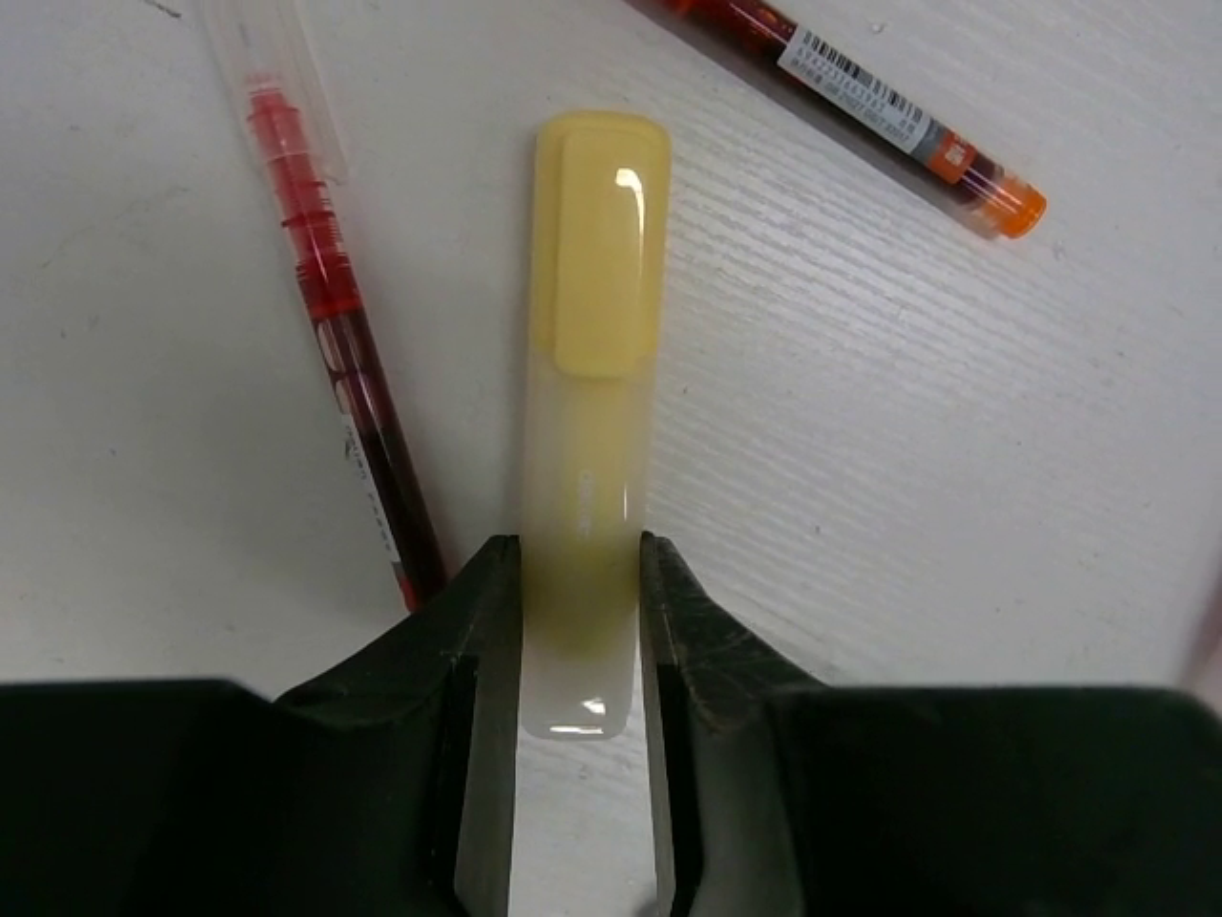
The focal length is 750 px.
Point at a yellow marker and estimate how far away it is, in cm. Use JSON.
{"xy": [604, 163], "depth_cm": 12.3}
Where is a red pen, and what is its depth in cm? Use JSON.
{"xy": [260, 46], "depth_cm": 12.8}
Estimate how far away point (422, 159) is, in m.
0.13
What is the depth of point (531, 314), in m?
0.14
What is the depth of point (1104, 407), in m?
0.16
